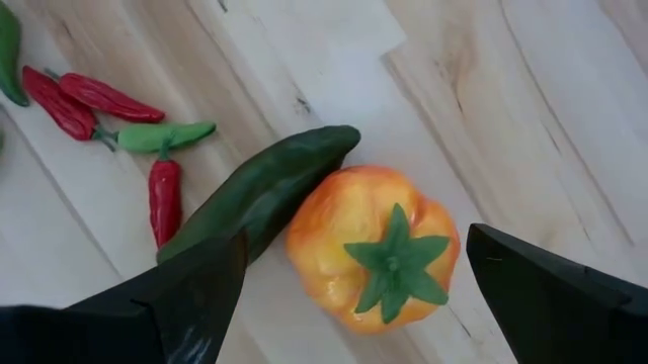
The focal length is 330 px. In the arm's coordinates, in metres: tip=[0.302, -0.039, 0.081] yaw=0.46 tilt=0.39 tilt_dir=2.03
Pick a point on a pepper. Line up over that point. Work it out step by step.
Pepper: pixel (375, 248)
Where the gripper would land: (356, 231)
Error right in the picture ≈ 0.007 m
Error up in the picture ≈ -0.006 m
Picture right, in the arm's axes = (cos(yaw), sin(yaw)) = (cos(0.46), sin(0.46)) = (0.896, 0.444)
Picture up, in the arm's axes = (-sin(yaw), cos(yaw)) = (-0.444, 0.896)
Move = error right * picture right + error up * picture up = 0.007 * (0.896, 0.444) + (-0.006) * (-0.444, 0.896) = (0.009, -0.002) m
Goal = tip + move = (0.302, -0.039) + (0.009, -0.002) = (0.311, -0.041) m
Distance to move = sqrt(0.009^2 + (-0.002)^2) = 0.009 m
Lined up before moving (within 0.02 m)? 0.009 < 0.02, so yes
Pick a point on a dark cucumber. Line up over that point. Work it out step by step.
Dark cucumber: pixel (257, 197)
Where the gripper would land: (356, 231)
Error right in the picture ≈ -0.048 m
Error up in the picture ≈ 0.014 m
Picture right, in the arm's axes = (cos(yaw), sin(yaw)) = (cos(0.46), sin(0.46)) = (0.896, 0.444)
Picture up, in the arm's axes = (-sin(yaw), cos(yaw)) = (-0.444, 0.896)
Move = error right * picture right + error up * picture up = -0.048 * (0.896, 0.444) + 0.014 * (-0.444, 0.896) = (-0.049, -0.009) m
Goal = tip + move = (0.302, -0.039) + (-0.049, -0.009) = (0.253, -0.048) m
Distance to move = sqrt((-0.049)^2 + (-0.009)^2) = 0.050 m
Lined up before moving (within 0.02 m)? 0.050 >= 0.02, so no
